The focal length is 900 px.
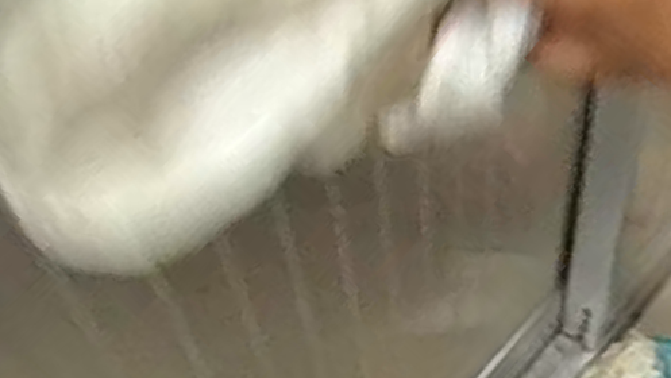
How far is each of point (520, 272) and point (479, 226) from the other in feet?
0.199

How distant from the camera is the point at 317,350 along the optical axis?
82.4cm

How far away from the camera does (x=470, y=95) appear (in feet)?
0.913

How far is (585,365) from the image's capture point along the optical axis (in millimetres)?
760

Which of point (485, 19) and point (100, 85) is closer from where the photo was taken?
point (100, 85)

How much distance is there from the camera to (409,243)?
86.7 centimetres

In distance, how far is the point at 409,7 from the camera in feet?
0.822

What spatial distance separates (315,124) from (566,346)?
57.0 centimetres

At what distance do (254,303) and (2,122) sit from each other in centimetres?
59.3

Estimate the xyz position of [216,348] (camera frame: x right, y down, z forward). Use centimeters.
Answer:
(-10.1, 13.7, 78.0)

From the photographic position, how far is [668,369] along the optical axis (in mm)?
740

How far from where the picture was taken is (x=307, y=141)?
0.865 feet

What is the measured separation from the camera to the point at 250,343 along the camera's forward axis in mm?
796

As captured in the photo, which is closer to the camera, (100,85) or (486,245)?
(100,85)

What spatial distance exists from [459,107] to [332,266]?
0.575 m

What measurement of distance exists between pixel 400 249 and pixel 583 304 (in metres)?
0.200

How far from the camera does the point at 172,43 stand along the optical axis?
0.794ft

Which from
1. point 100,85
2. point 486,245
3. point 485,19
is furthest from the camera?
point 486,245

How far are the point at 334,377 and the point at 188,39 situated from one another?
2.025 feet

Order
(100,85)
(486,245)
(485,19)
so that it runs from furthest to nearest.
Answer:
(486,245)
(485,19)
(100,85)

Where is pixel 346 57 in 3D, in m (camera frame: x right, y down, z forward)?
(0.003, -0.037, 0.253)

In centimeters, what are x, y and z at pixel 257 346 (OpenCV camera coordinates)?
(-6.8, 13.8, 80.0)
